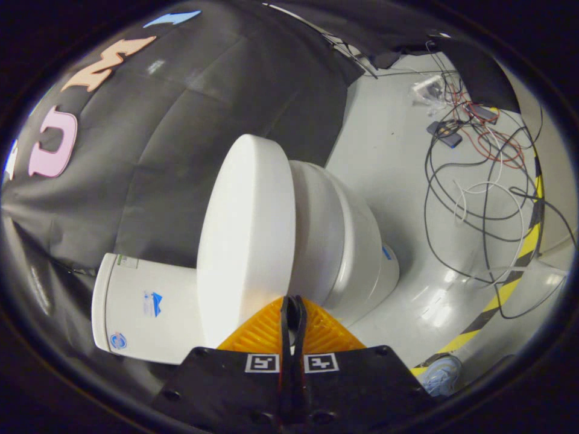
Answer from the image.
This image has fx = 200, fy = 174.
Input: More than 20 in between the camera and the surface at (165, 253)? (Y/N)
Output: Y
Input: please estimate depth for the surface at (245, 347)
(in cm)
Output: Estimated at 7.7 cm.
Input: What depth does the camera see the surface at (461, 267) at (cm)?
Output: Maybe 31.6 cm.
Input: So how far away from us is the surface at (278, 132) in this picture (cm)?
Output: It's roughly 65.5 cm from the lens.
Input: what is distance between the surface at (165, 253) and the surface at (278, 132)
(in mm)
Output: 673 mm
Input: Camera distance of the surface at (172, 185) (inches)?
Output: 22.3 in or so.
